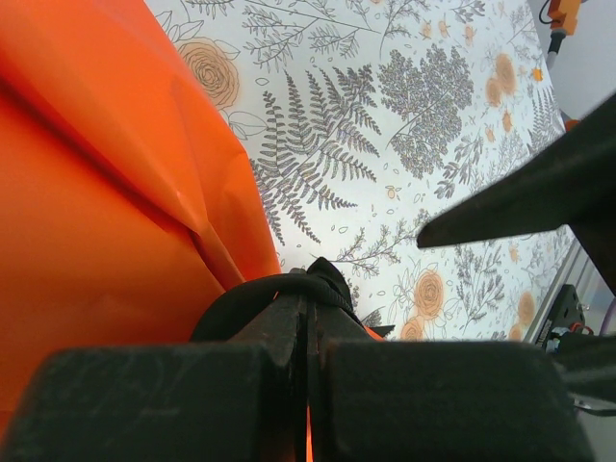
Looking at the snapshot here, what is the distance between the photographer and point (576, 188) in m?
0.129

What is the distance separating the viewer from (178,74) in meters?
0.127

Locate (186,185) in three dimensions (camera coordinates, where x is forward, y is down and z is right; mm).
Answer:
(118, -15, -37)

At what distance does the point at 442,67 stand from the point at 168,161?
31.5cm

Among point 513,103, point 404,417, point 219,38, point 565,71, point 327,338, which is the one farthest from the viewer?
point 565,71

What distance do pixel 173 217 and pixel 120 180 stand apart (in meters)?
0.018

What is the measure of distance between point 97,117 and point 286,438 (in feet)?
0.298

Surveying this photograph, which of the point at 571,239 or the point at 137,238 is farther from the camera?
the point at 571,239

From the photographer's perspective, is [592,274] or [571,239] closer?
[571,239]

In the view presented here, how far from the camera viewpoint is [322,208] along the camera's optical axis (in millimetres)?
253

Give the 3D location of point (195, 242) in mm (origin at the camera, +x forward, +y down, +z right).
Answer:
(125, 3, -36)

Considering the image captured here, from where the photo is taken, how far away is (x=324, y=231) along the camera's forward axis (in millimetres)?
253

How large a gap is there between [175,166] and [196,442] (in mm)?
100

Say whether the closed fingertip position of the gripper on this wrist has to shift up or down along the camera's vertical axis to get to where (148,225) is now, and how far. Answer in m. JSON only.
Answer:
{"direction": "up", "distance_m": 0.021}

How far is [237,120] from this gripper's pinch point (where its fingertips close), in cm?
11.5

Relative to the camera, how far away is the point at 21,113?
94 millimetres

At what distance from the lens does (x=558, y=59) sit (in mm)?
538

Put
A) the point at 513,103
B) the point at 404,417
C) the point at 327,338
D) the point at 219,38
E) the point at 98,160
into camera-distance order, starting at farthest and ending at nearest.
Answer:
the point at 513,103 → the point at 219,38 → the point at 98,160 → the point at 327,338 → the point at 404,417

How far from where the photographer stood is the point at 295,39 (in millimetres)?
247

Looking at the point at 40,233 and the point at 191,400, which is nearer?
the point at 191,400

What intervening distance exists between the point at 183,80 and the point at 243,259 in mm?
70

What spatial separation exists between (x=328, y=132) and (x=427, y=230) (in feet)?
0.464

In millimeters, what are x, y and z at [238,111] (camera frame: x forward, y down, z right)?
(219, -70, -38)

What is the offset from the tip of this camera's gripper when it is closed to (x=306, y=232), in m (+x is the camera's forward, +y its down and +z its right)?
(0.094, -0.018, 0.000)

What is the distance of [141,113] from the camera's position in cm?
11.0

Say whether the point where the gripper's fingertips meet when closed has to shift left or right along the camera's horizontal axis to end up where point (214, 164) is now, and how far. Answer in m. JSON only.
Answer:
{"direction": "left", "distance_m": 0.035}

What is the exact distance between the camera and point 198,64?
8.11 inches
